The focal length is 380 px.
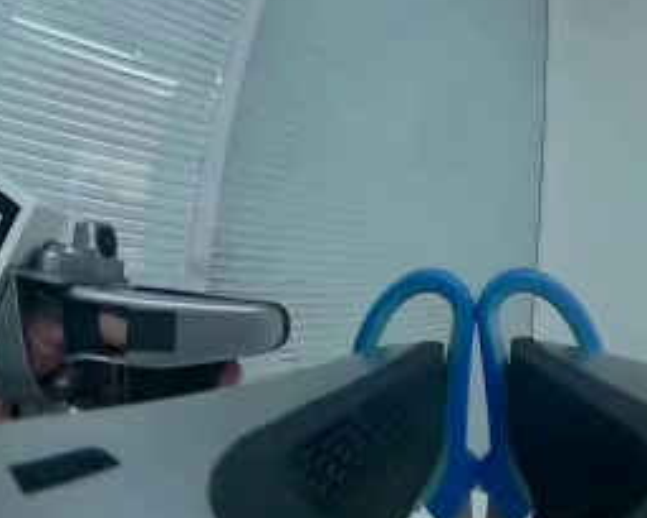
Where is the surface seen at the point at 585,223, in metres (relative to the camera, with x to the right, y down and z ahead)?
(0.941, -0.091, 1.181)

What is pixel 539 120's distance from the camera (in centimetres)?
114.6

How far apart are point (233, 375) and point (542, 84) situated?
4.609 feet

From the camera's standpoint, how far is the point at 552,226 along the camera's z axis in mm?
1206

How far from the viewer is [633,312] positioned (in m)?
1.028

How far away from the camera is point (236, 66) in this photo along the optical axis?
2.185 ft

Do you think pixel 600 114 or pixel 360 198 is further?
pixel 600 114

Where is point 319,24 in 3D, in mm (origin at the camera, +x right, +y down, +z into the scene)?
(-36, -480, 722)

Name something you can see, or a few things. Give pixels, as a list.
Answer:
- blue-handled steel scissors [468,438]

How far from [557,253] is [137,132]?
4.342ft

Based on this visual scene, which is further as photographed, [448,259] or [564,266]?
[564,266]

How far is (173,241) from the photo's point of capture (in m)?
0.686

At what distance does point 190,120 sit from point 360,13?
0.439 meters

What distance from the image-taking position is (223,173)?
69.4 cm

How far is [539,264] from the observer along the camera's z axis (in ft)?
4.002

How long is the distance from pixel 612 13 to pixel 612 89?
14.86 inches

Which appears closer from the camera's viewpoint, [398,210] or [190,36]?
[190,36]

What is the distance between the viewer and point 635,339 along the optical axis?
1019mm
